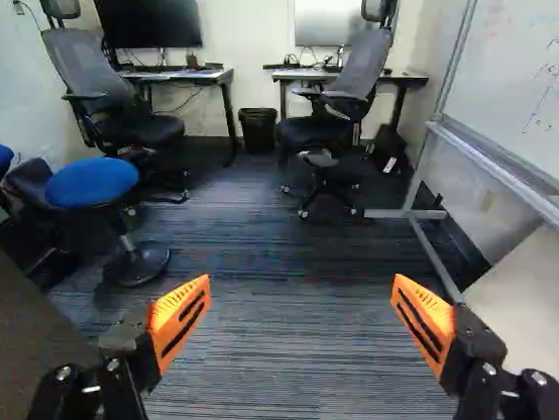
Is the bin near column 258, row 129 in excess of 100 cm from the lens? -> Yes
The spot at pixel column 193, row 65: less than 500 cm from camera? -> Yes
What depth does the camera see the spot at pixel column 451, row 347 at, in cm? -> About 10.4 cm
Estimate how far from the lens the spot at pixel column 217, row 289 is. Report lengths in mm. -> About 1211 mm
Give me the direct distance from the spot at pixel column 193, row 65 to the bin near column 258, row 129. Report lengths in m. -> About 0.809 m
